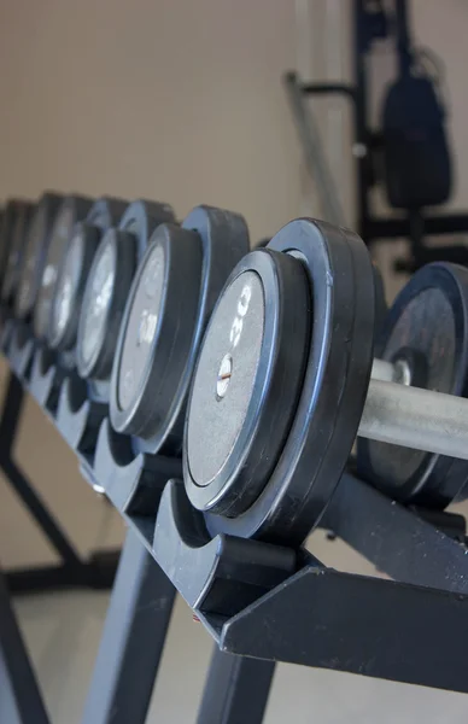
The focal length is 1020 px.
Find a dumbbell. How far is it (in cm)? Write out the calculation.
Location: (169, 325)
Opposite edges: (133, 448), (208, 206)
Size in pixels = √((208 − 133)² + (448 − 206)²) = 253 px
Real size ≈ 20.0 cm
Depth = focal length × real size / size in pixels = 1020 × 20.0 / 253 = 80.6 cm
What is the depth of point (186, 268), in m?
0.81
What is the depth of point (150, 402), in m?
0.79
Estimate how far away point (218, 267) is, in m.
0.79
